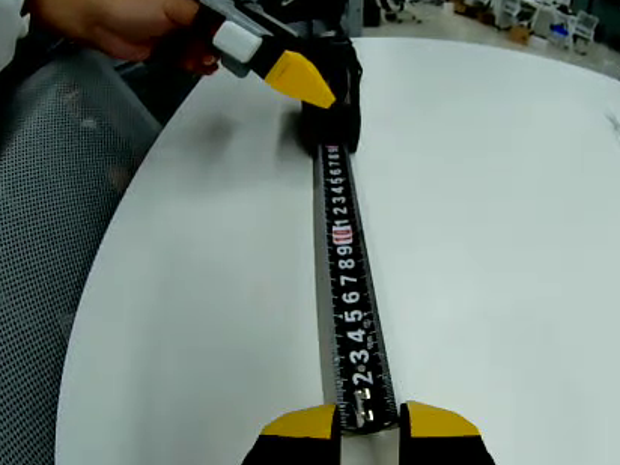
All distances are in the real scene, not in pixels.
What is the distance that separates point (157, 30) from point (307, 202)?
192mm

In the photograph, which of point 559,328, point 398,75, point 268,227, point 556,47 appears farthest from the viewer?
point 556,47

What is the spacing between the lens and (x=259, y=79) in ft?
1.32

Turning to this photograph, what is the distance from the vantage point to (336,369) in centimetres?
11.7

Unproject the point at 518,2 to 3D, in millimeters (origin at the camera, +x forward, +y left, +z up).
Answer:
(2393, -2232, 2780)

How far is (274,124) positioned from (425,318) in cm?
23.2

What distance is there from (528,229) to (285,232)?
16.1 cm

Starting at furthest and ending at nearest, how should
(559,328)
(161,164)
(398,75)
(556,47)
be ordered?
(556,47)
(398,75)
(161,164)
(559,328)

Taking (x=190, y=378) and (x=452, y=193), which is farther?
(x=452, y=193)

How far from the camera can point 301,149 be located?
0.26 m

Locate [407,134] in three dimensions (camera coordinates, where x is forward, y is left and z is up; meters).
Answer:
(0.251, -0.079, 0.084)

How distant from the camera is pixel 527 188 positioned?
20.1 centimetres

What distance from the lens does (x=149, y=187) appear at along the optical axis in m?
0.26

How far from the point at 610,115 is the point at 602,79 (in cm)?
25.9

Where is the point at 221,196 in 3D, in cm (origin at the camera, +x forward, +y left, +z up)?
(23.0, 6.6, 2.7)

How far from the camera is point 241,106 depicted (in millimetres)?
345

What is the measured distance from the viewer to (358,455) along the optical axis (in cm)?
11.1

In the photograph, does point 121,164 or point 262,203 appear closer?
point 262,203

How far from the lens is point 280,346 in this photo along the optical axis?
0.15 m

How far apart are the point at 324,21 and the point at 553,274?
104.6cm

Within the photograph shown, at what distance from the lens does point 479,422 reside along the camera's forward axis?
0.365 feet

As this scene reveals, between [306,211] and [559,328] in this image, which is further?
[306,211]

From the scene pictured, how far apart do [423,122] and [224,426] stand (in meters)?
0.27
